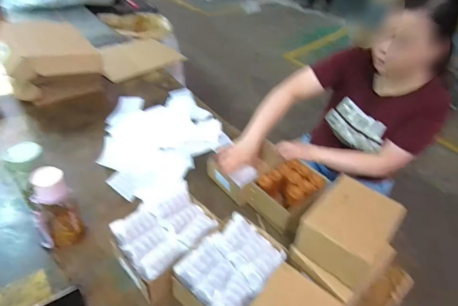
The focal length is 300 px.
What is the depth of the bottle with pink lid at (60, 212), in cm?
67.0
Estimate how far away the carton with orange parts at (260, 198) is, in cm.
87.6
